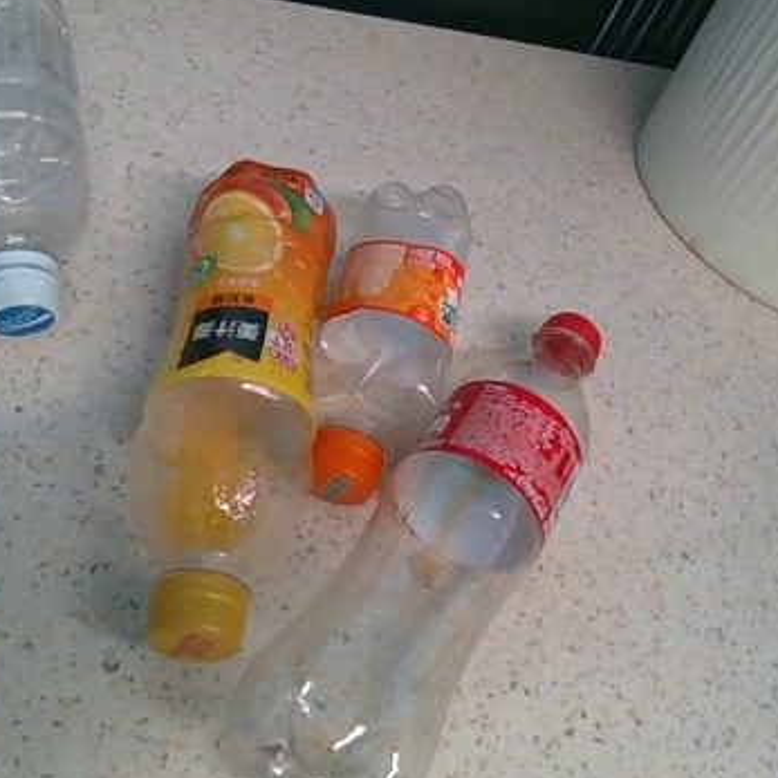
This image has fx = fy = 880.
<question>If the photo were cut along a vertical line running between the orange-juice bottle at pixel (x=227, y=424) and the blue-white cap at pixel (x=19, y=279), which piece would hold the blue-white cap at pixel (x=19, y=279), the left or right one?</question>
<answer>Left.</answer>
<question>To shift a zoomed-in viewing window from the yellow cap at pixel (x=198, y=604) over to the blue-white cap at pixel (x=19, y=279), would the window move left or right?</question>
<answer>Left.</answer>
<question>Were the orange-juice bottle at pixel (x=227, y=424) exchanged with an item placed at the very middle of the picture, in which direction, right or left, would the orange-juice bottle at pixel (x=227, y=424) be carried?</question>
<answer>Right.</answer>
